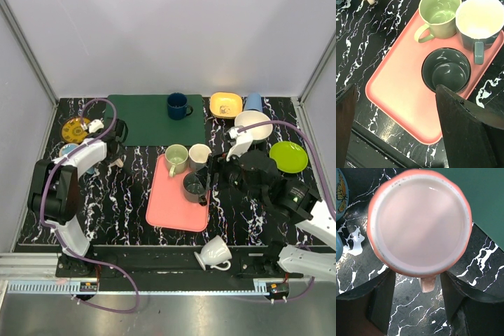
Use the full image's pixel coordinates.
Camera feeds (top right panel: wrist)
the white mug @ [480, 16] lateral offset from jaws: 15.0 centimetres right
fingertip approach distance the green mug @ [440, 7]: 29.5 centimetres
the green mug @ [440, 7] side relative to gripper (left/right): Right
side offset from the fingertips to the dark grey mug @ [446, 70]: 11.2 centimetres right
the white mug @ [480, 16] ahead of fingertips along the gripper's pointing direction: 19.4 centimetres
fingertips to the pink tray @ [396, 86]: 30.4 centimetres
